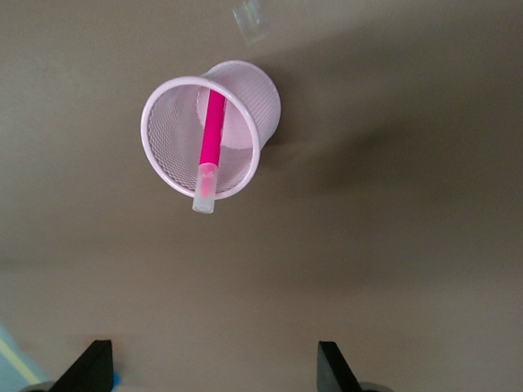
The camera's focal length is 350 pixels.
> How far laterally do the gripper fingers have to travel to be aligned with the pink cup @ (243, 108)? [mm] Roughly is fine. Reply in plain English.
In the left-right direction, the pink cup is displaced from the claw by 13 mm to the right.
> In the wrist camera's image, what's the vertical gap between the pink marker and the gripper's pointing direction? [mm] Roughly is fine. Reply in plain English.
The tool-frame vertical offset from the gripper line to the pink marker comes out to 114 mm up.
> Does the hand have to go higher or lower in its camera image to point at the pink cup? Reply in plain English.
In the camera picture, the jaws need to travel toward the pink cup by going up.
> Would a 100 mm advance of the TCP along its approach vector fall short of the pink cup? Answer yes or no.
no
